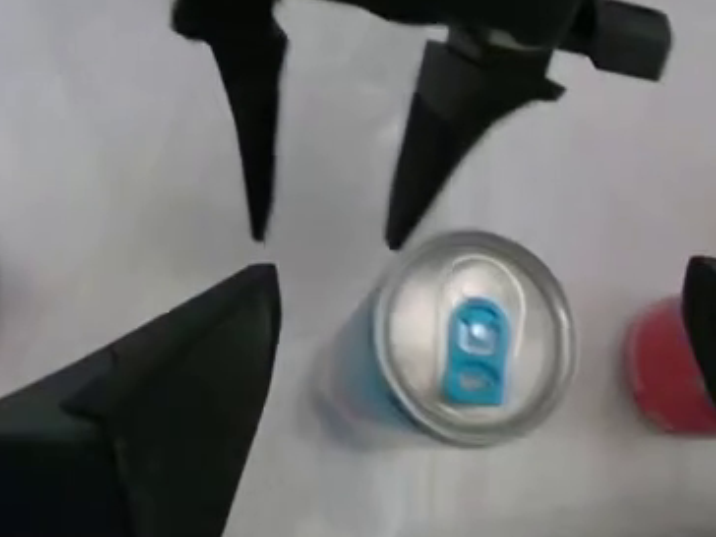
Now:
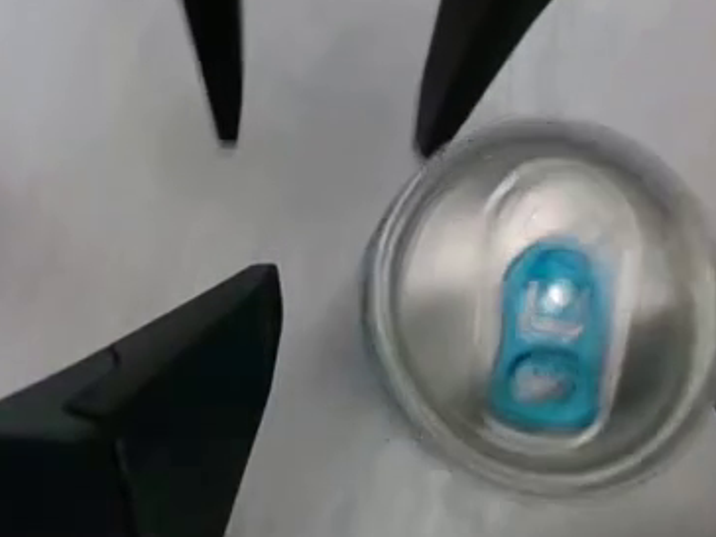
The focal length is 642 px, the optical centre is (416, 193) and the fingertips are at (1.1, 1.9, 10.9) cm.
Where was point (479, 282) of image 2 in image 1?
[436, 323]
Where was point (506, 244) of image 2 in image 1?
[450, 302]
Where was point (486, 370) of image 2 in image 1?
[441, 375]
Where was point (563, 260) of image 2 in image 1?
[480, 311]
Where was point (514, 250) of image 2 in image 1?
[454, 305]
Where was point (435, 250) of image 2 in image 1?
[411, 303]
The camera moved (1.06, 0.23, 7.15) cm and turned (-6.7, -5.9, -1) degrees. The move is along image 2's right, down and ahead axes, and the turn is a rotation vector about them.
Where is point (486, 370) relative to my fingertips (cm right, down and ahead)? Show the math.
In image 1: (441, 375)
Lens distortion: small
With the camera's turn undone = (441, 375) rotated by (6.7, 5.9, 1) degrees = (504, 298)
Parallax in y = 298 - 370 = -72 px
Pixels from centre = 298 - 193 = 105 px
Depth = (focal length × move down - pixels from centre × move ahead) / parallax = (642 × 0.23 - 105 × 7.15) / (-72) = (147.66 - 750.75) / (-72) = -603.09 / (-72) = 8.4 cm
Right of the camera = (x - centre x) × depth / focal length = (486 - 416) × 8.4 / 642 = 0.9 cm
Down from the camera = (y - centre y) × depth / focal length = (370 - 193) × 8.4 / 642 = 2.3 cm
Offset = (right, down, depth) - fingertips = (0.9, 2.3, 8.4) - (1.1, 1.9, 10.9) = (-0.2, 0.4, -2.5) cm
Between the fingers? maybe
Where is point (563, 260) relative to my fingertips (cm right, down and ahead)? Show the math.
In image 1: (480, 311)
Lens distortion: small, but the parallax is too slight for a reliable depth
Depth ≈ 9.5 cm
Right of the camera = (x - centre x) × depth / focal length = (563 - 416) × 9.5 / 642 = 2.2 cm
Down from the camera = (y - centre y) × depth / focal length = (260 - 193) × 9.5 / 642 = 1.0 cm
Offset = (right, down, depth) - fingertips = (2.2, 1.0, 9.5) - (1.1, 1.9, 10.9) = (1.1, -0.9, -1.4) cm
Between the fingers? maybe
